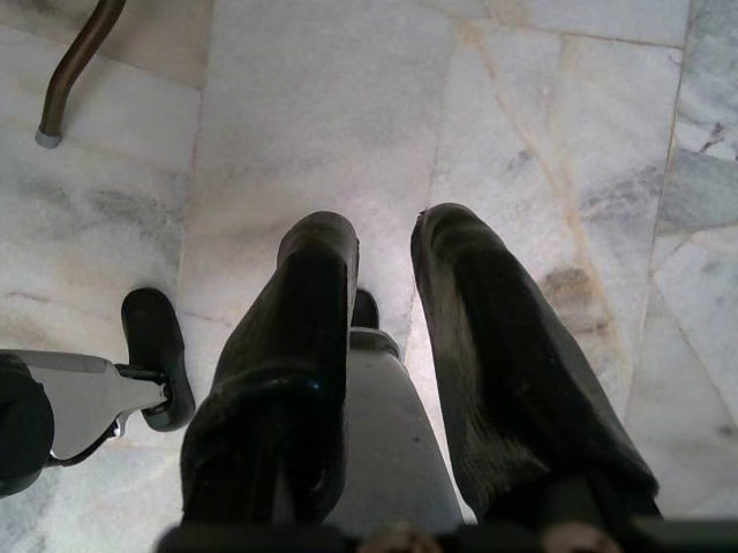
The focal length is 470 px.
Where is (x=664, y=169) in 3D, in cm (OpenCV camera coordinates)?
(42.8, -14.9, 66.1)

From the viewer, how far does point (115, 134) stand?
64.3cm

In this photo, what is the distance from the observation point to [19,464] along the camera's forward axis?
0.314 m

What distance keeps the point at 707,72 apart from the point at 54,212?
94.7 cm

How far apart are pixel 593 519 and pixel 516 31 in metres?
0.704

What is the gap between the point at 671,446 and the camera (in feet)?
2.236

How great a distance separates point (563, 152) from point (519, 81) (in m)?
0.118

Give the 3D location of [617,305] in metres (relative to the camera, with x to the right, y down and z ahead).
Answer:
(0.362, 0.047, 0.668)

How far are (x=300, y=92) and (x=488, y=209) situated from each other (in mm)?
308

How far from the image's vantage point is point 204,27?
0.640 m

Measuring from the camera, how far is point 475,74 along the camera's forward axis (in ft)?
2.114

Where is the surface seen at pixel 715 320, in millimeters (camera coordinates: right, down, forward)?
(510, 69, 673)

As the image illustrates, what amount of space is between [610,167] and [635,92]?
0.370 ft

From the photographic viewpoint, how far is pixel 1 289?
2.136 feet

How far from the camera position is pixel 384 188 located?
644mm

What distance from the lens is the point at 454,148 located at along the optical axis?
0.646 meters

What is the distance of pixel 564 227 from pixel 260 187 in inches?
17.07

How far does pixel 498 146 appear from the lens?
649 millimetres
